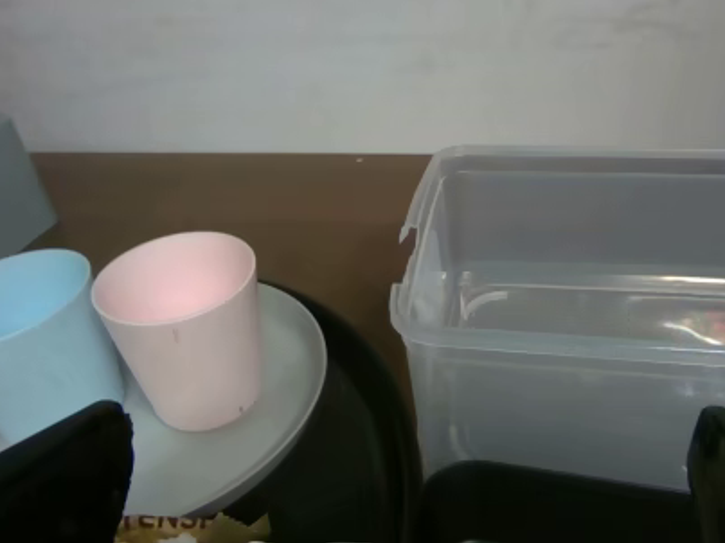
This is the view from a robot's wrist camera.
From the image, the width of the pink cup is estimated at 6.1 centimeters.
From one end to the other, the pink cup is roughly 9.6 centimeters.
